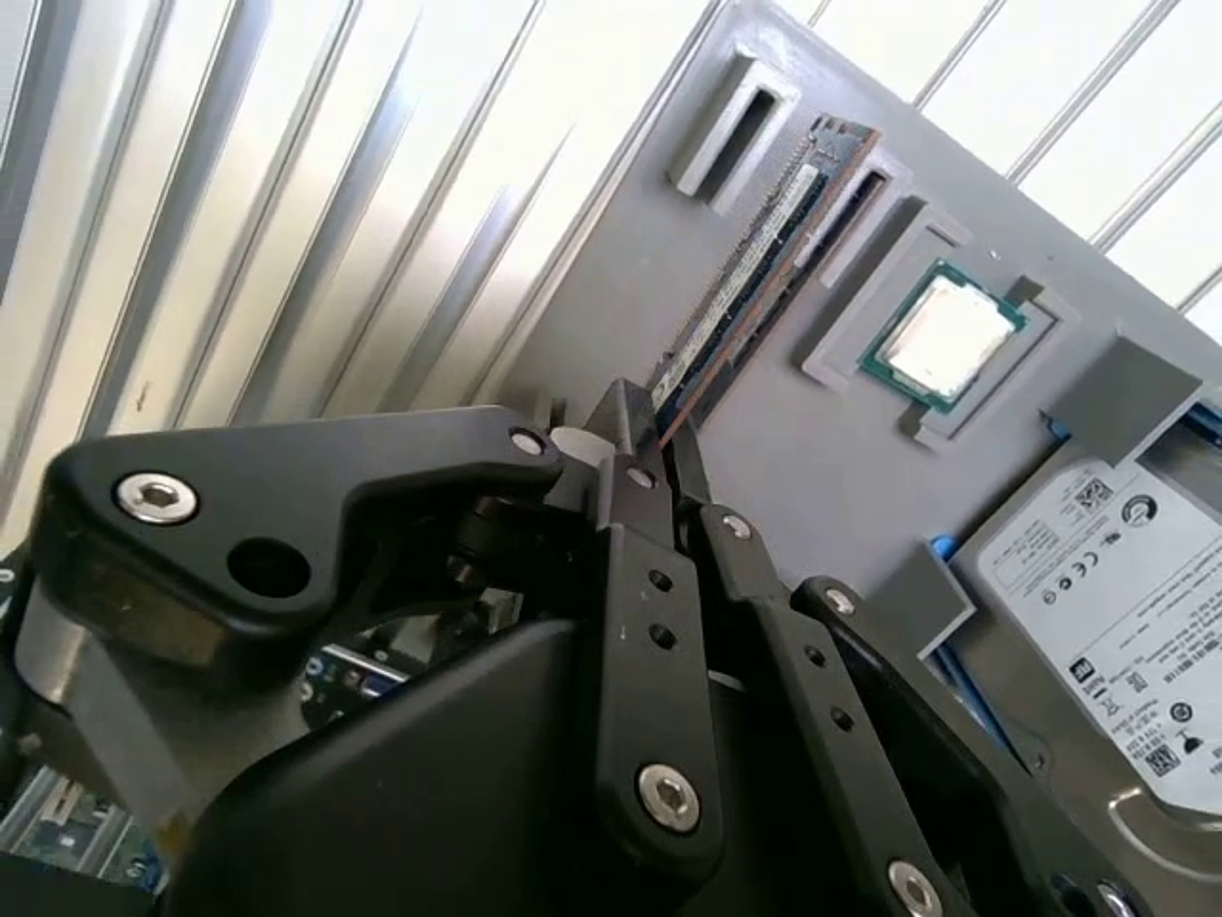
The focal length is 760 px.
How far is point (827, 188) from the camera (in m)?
0.126
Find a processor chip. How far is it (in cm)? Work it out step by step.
Position in the image: (951, 325)
Edge pixels: (906, 393), (982, 289)
Size in the image = sqrt((982 - 906)^2 + (393 - 289)^2) = 129 px
Real size: about 3.7 cm
Depth = focal length * real size / size in the image = 760 * 3.7 / 129 = 21.8 cm
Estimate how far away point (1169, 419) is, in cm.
21.3
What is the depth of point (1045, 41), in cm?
20.4
